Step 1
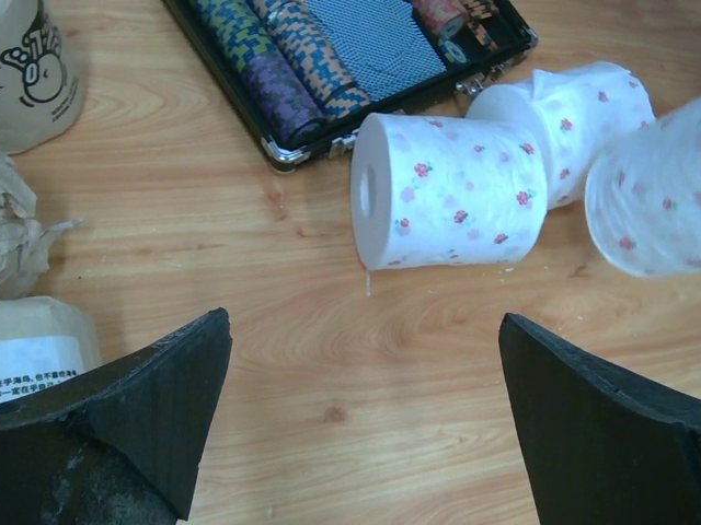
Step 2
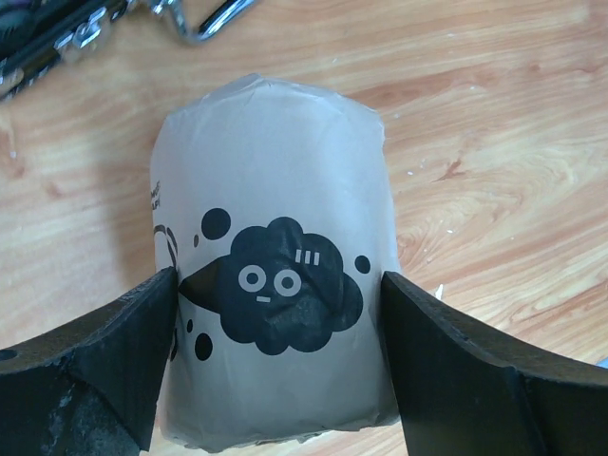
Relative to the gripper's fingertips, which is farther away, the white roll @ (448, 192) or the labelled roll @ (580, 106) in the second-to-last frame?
the labelled roll
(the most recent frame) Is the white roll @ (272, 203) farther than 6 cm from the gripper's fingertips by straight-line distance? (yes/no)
no
